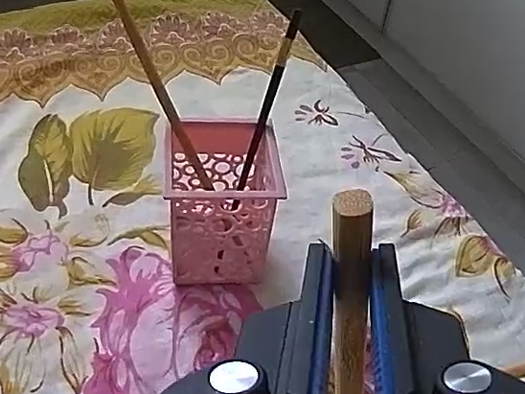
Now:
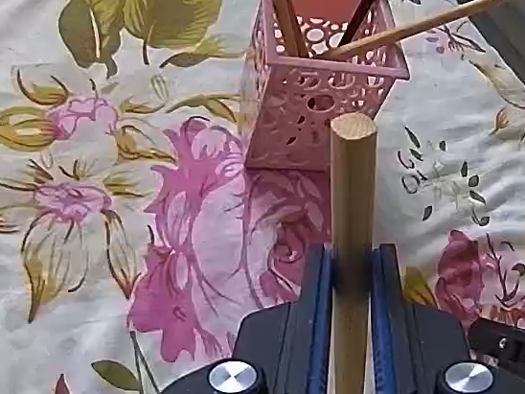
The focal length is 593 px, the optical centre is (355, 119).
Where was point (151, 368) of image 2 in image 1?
out of view
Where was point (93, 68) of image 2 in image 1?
[47, 211]
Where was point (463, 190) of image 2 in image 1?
hidden
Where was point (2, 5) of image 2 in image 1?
out of view
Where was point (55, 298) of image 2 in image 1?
out of view
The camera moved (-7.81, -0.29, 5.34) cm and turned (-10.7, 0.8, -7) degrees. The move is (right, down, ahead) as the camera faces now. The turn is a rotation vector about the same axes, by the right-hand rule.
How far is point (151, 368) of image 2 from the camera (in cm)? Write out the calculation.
Match in image 1: out of view, so can't triangulate
Depth ≈ 26.9 cm
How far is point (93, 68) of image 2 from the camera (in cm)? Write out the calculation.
Match in image 1: (47, 211)
Lens distortion: too large to triangulate
Depth ≈ 37.0 cm
